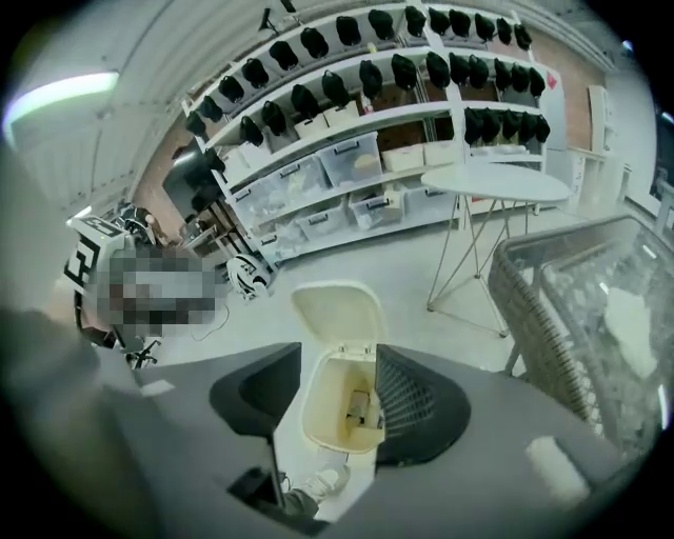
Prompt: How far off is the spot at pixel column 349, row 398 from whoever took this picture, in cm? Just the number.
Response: 51.8

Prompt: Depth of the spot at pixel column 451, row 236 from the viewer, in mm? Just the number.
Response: 1207

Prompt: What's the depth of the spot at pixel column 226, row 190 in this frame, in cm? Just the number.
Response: 118.9

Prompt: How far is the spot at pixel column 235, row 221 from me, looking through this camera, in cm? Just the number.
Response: 185.0

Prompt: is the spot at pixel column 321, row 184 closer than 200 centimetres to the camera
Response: Yep

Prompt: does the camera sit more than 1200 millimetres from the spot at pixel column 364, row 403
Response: Nope

